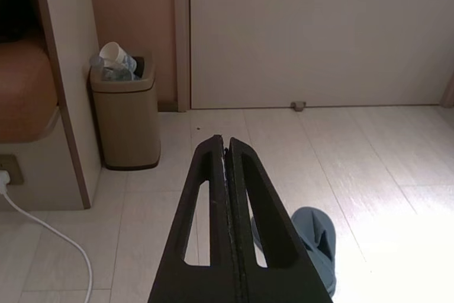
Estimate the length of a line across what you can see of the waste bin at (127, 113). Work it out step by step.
True size ≈ 16.5 cm
Edges: (97, 118), (157, 109)
Apparent size = √((157 - 97)² + (118 - 109)²) = 61 px
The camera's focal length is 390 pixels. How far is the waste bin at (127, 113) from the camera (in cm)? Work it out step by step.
Distance = focal length × true size / apparent size = 390 × 16.5 / 61 = 105.5 cm
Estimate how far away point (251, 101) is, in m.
1.397
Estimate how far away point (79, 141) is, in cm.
93.6
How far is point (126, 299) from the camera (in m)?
0.828
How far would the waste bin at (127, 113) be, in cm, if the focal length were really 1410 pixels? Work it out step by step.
Distance = focal length × true size / apparent size = 1410 × 16.5 / 61 = 381.4 cm
